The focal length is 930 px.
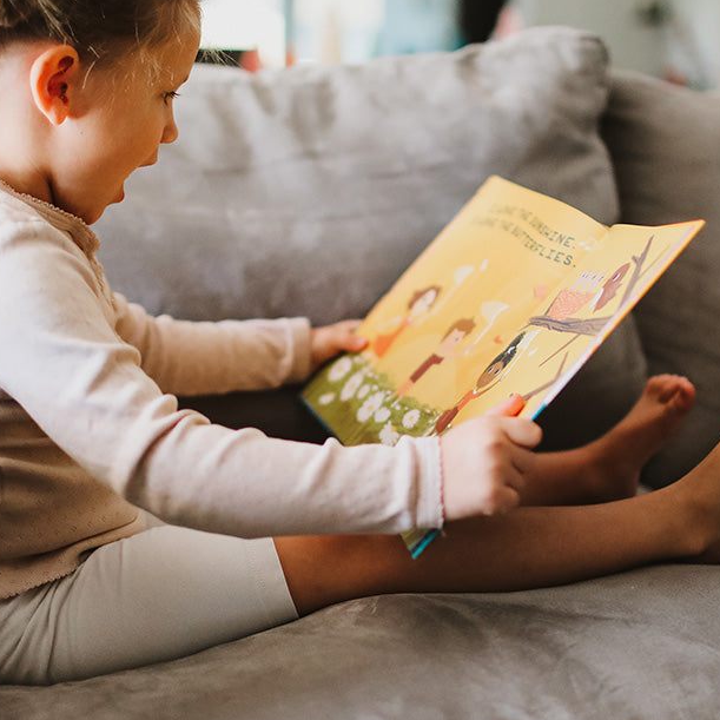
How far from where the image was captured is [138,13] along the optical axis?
2.23ft

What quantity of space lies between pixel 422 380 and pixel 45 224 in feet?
1.17

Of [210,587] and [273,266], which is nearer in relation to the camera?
[210,587]

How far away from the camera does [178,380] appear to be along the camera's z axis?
925mm

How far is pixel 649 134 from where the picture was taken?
45.2 inches

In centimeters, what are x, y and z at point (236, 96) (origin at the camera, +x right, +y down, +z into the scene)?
(-14, -30, 105)

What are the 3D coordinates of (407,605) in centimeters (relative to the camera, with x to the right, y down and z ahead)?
(4, 18, 70)

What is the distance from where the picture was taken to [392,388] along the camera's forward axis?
0.87m

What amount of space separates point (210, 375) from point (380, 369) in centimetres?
17

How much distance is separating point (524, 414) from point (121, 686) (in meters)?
0.33

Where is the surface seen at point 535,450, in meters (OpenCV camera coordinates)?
(0.20, 0.10, 1.06)

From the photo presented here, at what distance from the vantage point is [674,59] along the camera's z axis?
11.7 feet

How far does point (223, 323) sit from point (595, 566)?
44 centimetres

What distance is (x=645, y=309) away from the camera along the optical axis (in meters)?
1.13

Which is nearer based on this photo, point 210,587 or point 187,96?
point 210,587

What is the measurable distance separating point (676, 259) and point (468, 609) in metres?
0.57

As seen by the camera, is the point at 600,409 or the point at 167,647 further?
the point at 600,409

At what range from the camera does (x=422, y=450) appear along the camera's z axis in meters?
0.63

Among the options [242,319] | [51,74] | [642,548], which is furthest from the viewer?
[242,319]

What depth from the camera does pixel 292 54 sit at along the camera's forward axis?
3.35 metres

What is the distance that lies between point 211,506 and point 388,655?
0.16 meters

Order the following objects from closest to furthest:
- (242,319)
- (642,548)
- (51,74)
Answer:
(51,74) → (642,548) → (242,319)

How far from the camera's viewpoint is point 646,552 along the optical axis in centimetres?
80
